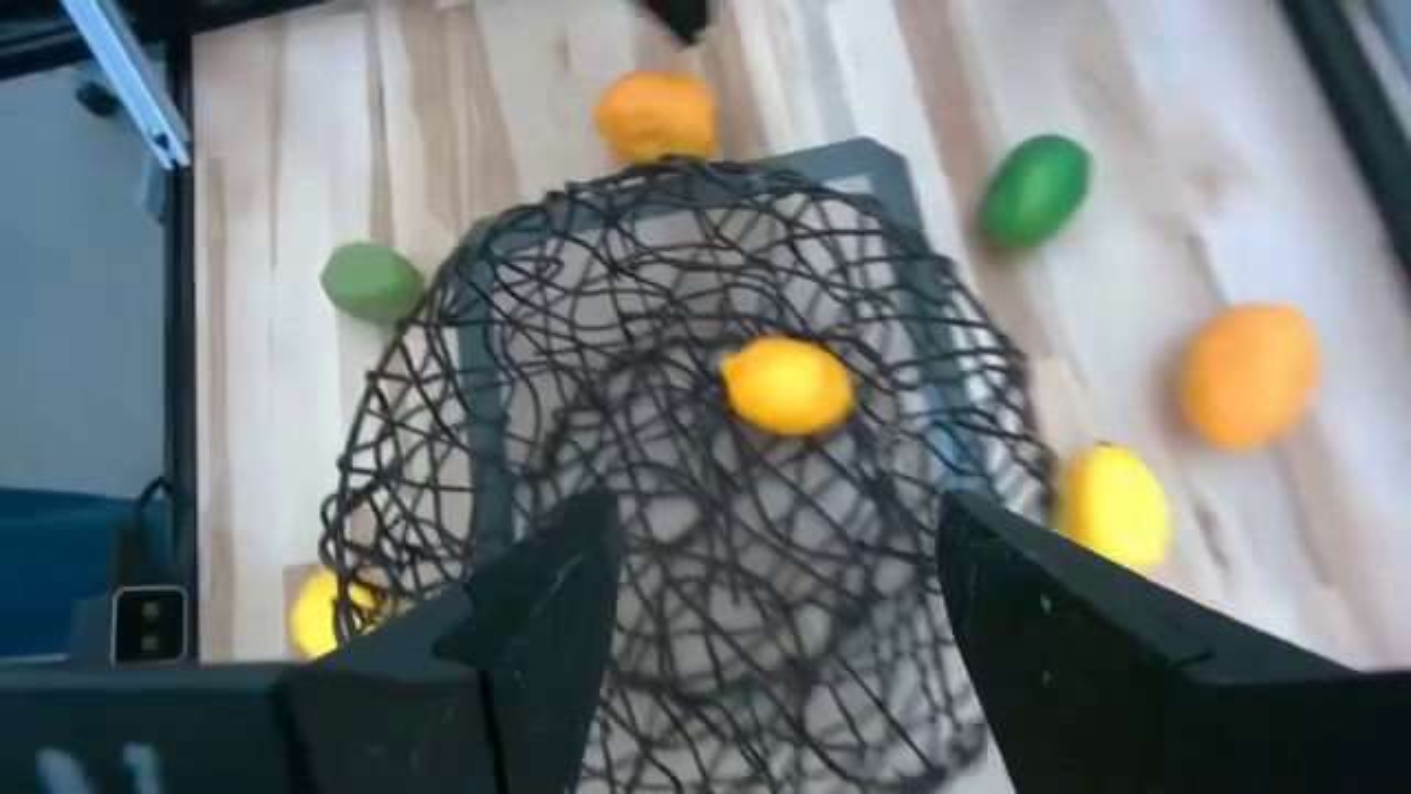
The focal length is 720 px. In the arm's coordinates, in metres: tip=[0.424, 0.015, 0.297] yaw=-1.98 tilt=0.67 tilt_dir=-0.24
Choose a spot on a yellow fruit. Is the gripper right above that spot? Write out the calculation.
Yellow fruit: pixel (1114, 514)
Going straight down, the gripper lands at: (803, 598)
Error right in the picture ≈ 0.153 m
Error up in the picture ≈ 0.038 m
Picture right, in the arm's axes = (cos(yaw), sin(yaw)) = (cos(-1.98), sin(-1.98)) = (-0.398, -0.917)
Picture up, in the arm's axes = (-sin(yaw), cos(yaw)) = (0.917, -0.398)
Move = error right × picture right + error up × picture up = 0.153 × (-0.398, -0.917) + 0.038 × (0.917, -0.398) = (-0.026, -0.155) m
Goal = tip + move = (0.424, 0.015) + (-0.026, -0.155) = (0.398, -0.140) m
Distance to move = √((-0.026)² + (-0.155)²) = 0.157 m
Lined up (within 0.02 m)? 0.157 ≥ 0.02, so no
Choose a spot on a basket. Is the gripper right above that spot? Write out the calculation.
Basket: pixel (785, 687)
Going straight down, the gripper lands at: (803, 598)
Error right in the picture ≈ -0.011 m
Error up in the picture ≈ -0.045 m
Picture right, in the arm's axes = (cos(yaw), sin(yaw)) = (cos(-1.98), sin(-1.98)) = (-0.398, -0.917)
Picture up, in the arm's axes = (-sin(yaw), cos(yaw)) = (0.917, -0.398)
Move = error right × picture right + error up × picture up = -0.011 × (-0.398, -0.917) + (-0.045) × (0.917, -0.398) = (-0.037, 0.028) m
Goal = tip + move = (0.424, 0.015) + (-0.037, 0.028) = (0.387, 0.043) m
Distance to move = √((-0.037)² + 0.028²) = 0.046 m
Lined up (within 0.02 m)? 0.046 ≥ 0.02, so no
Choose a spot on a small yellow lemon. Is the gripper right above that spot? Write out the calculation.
Small yellow lemon: pixel (311, 616)
Going straight down, the gripper lands at: (803, 598)
Error right in the picture ≈ -0.257 m
Error up in the picture ≈ -0.011 m
Picture right, in the arm's axes = (cos(yaw), sin(yaw)) = (cos(-1.98), sin(-1.98)) = (-0.398, -0.917)
Picture up, in the arm's axes = (-sin(yaw), cos(yaw)) = (0.917, -0.398)
Move = error right × picture right + error up × picture up = -0.257 × (-0.398, -0.917) + (-0.011) × (0.917, -0.398) = (0.092, 0.240) m
Goal = tip + move = (0.424, 0.015) + (0.092, 0.240) = (0.516, 0.255) m
Distance to move = √(0.092² + 0.240²) = 0.257 m
Lined up (within 0.02 m)? 0.257 ≥ 0.02, so no
